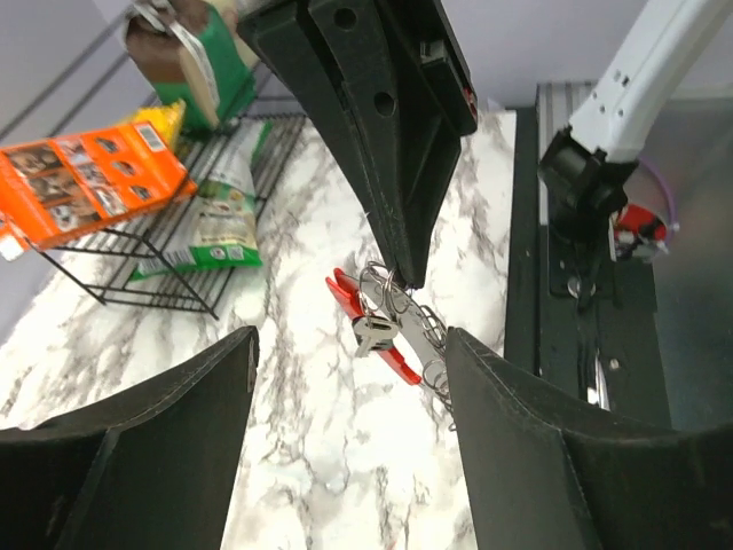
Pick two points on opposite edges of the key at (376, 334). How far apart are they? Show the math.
Actual size ≈ 2.1 cm
Edges: (356, 337), (397, 332)
Size in pixels = √((397 − 356)² + (337 − 332)²) = 41 px
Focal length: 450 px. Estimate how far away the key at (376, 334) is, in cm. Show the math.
Depth = focal length × actual size / size in pixels = 450 × 2.1 / 41 = 23.0 cm
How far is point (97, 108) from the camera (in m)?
0.767
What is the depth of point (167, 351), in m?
0.592
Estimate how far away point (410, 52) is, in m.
0.178
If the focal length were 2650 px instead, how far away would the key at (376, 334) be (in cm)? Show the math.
Depth = focal length × actual size / size in pixels = 2650 × 2.1 / 41 = 135.7 cm
